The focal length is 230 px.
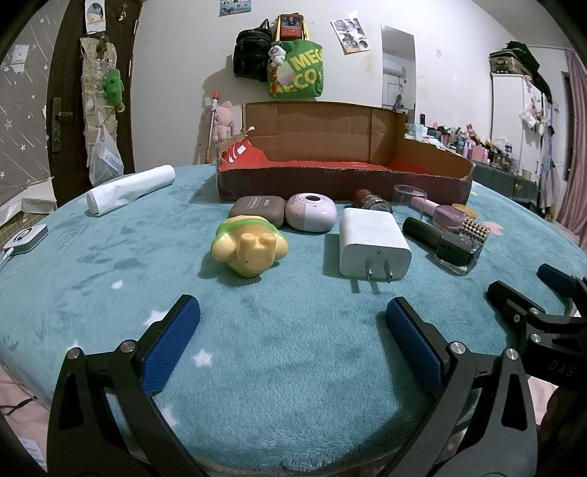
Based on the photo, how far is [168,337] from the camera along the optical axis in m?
0.074

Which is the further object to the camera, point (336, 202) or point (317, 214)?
point (336, 202)

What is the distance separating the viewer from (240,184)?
24.3 centimetres

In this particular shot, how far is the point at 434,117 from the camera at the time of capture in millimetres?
1344

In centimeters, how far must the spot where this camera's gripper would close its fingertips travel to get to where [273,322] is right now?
3.0

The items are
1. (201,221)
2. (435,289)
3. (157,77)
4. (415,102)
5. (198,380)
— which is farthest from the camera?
(415,102)

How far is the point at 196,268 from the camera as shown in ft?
0.459

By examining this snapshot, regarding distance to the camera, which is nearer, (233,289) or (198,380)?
(198,380)

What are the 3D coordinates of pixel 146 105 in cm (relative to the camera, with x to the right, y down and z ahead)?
(-98.1, -86.7, 111.6)

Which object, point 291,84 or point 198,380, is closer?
point 198,380

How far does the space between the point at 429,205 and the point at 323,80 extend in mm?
1254

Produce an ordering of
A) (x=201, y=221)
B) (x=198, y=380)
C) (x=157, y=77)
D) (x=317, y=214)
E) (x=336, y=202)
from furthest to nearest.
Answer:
(x=157, y=77) → (x=336, y=202) → (x=201, y=221) → (x=317, y=214) → (x=198, y=380)

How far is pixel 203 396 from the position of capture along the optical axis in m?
0.065

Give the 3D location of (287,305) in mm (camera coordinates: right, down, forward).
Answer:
(-2, 37, 115)

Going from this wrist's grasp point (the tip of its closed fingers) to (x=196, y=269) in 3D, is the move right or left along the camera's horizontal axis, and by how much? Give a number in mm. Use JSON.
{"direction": "left", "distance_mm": 62}

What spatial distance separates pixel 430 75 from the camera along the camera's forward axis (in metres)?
1.177

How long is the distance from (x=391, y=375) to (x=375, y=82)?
5.464ft

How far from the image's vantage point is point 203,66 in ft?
3.492

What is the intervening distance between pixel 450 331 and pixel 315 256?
0.102 meters

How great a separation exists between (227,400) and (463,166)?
389mm

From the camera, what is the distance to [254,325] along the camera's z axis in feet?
0.332

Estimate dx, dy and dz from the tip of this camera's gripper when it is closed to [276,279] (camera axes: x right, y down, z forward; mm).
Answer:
(-9, -7, 3)

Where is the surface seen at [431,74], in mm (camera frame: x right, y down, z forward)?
(1087, -1237, 1174)

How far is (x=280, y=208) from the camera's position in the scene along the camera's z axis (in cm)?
19.4

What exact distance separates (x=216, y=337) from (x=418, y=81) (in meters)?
1.900

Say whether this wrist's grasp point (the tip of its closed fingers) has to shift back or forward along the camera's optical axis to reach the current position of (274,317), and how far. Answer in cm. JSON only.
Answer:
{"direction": "back", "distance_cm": 2.4}

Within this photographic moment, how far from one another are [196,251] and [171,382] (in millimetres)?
104
